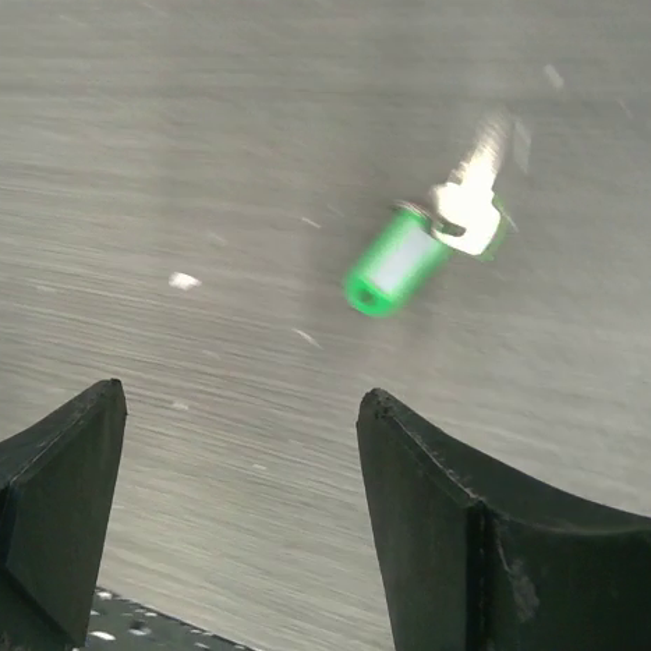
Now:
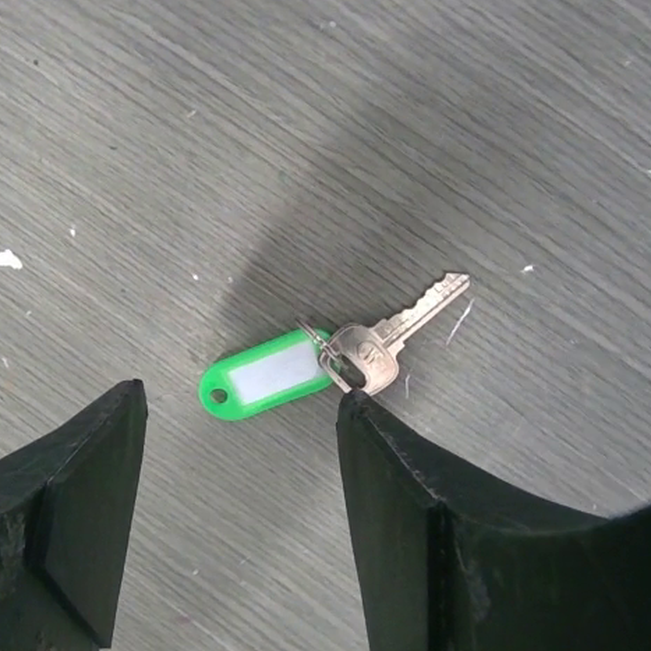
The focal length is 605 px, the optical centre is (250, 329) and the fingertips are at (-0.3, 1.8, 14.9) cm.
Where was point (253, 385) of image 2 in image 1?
[389, 276]
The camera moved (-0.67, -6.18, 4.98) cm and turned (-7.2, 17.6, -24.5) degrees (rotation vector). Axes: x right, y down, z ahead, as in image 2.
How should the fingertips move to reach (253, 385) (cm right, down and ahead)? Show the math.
In image 1: (389, 276)
Lens distortion: small
Corrected for the turn = (389, 276) rotated by (7.2, -17.6, 24.5) degrees = (232, 225)
Disparity in y = 225 - 385 = -160 px
Pixels from centre = 225 - 329 = -104 px
Depth = (focal length * move down - pixels from centre * move ahead) / disparity = (605 * (-6.18) - (-104) * 4.98) / (-160) = (-3738.9 - (-517.92)) / (-160) = -3220.98 / (-160) = 20.1 cm
Right of the camera = (x - centre x) * depth / focal length = (253 - 250) * 20.1 / 605 = 0.1 cm
Down from the camera = (y - centre y) * depth / focal length = (385 - 329) * 20.1 / 605 = 1.9 cm
Offset = (right, down, depth) - fingertips = (0.1, 1.9, 20.1) - (-0.3, 1.8, 14.9) = (0.4, 0.1, 5.2) cm
Is that point where the fingertips would close? no
